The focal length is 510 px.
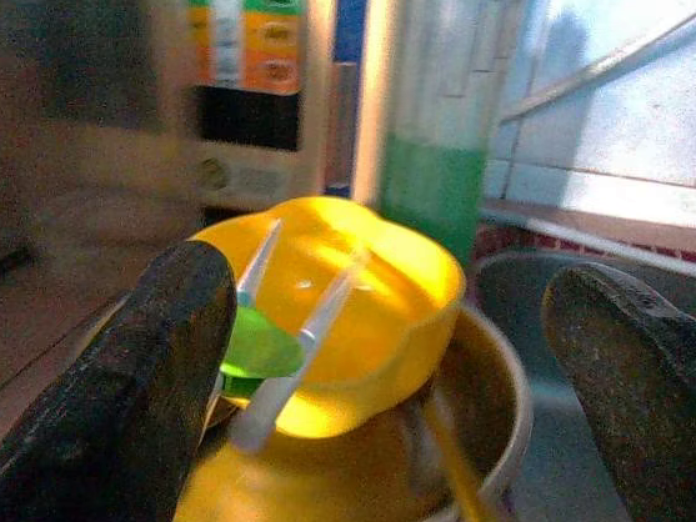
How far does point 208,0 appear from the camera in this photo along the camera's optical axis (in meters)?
0.271

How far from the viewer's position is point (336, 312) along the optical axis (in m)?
0.184

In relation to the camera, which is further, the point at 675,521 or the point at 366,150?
the point at 366,150

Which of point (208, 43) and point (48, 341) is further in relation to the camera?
point (208, 43)

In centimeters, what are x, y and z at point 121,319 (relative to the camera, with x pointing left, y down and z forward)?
(3.3, 0.8, 7.4)

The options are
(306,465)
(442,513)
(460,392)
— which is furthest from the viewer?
(460,392)

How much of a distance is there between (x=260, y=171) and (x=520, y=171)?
0.258 m

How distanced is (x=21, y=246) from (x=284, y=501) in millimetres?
203

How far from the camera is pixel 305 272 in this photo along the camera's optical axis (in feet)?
0.780

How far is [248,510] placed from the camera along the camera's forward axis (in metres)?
0.160

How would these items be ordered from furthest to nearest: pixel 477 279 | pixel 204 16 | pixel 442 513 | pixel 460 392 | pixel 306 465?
pixel 477 279, pixel 204 16, pixel 460 392, pixel 306 465, pixel 442 513

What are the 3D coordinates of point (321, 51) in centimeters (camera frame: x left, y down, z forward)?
(1.4, -11.3, 27.4)

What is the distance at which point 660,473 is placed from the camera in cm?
6.9

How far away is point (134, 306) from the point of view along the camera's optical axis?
77 mm

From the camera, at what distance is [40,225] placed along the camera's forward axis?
0.881 feet

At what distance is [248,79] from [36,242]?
14.4cm

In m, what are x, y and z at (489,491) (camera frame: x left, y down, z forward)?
(-0.040, 0.066, 0.143)

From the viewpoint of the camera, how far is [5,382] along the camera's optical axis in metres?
0.207

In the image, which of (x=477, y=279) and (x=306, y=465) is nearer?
(x=306, y=465)

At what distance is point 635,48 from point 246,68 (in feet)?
1.024

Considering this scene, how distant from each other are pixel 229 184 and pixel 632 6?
343 millimetres

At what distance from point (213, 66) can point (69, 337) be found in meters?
0.162

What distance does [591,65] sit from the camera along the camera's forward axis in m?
0.408
